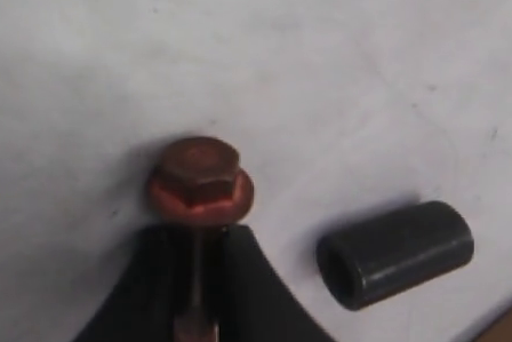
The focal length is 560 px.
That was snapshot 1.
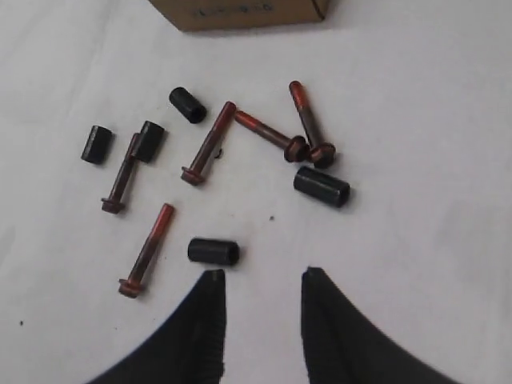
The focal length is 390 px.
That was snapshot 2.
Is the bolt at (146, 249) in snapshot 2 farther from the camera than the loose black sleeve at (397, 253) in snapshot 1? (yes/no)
Yes
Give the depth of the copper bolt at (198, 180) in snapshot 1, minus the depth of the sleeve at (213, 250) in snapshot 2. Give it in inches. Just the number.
-7.3
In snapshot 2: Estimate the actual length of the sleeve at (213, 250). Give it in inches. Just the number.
1.6
